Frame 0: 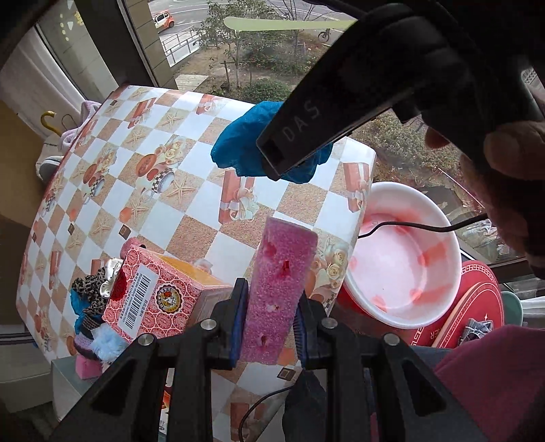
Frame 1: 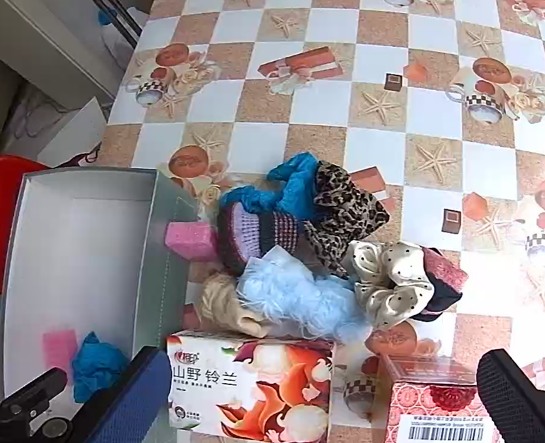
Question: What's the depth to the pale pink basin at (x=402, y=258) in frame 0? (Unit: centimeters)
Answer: 53.4cm

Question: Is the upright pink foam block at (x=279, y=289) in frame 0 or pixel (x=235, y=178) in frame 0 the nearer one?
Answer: The upright pink foam block at (x=279, y=289) in frame 0

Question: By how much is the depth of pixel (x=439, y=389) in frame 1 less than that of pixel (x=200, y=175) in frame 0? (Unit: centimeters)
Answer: 14.5cm

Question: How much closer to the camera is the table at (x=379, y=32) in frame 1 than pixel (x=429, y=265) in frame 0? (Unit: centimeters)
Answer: 7.6cm

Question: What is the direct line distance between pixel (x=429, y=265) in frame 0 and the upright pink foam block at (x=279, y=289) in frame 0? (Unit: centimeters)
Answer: 64.5cm

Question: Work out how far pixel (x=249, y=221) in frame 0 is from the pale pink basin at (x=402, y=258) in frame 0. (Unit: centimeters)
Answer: 49.7cm

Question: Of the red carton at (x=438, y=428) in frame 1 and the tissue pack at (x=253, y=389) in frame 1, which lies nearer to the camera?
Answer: The red carton

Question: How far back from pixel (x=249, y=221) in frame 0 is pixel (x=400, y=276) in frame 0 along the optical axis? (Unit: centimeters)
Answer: 20.0cm

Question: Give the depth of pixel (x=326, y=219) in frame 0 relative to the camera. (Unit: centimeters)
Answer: 31.0cm

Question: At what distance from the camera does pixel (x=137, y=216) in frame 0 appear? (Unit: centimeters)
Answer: 31.6cm

